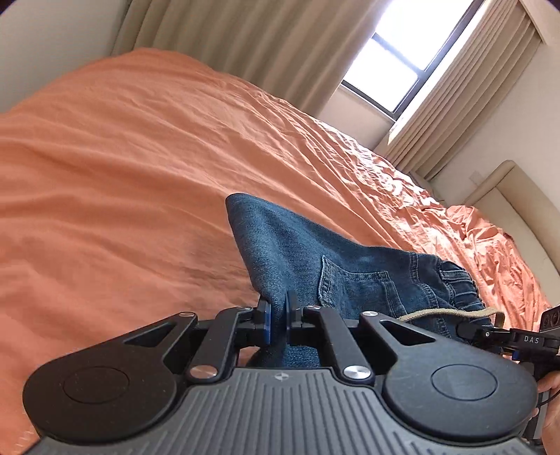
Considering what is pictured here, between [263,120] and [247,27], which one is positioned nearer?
[263,120]

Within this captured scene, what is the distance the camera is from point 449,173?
1.861 m

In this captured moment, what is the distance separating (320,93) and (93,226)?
60.13 inches

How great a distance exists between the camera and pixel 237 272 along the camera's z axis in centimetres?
32.5

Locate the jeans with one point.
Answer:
(298,252)

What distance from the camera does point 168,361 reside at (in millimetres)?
67

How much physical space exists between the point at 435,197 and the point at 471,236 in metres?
0.804

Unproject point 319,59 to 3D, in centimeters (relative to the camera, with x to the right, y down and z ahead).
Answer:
(22.1, -102.1, 127.1)

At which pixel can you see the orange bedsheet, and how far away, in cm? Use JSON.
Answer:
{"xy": [140, 175], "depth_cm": 31.5}

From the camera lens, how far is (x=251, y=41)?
1.170 m

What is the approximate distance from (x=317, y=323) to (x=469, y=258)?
1.126 metres

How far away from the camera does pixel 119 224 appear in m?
0.272

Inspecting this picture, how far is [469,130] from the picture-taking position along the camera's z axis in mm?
1616

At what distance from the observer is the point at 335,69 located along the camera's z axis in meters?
1.315

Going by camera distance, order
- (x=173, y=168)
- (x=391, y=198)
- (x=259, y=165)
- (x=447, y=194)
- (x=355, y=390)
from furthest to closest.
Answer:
(x=447, y=194) > (x=391, y=198) > (x=259, y=165) > (x=173, y=168) > (x=355, y=390)

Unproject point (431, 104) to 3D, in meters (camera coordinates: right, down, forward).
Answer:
(1.052, -0.917, 1.457)

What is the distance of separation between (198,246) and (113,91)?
16.36 inches

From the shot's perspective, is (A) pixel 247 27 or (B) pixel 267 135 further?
(A) pixel 247 27

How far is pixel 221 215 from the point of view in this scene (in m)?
0.362
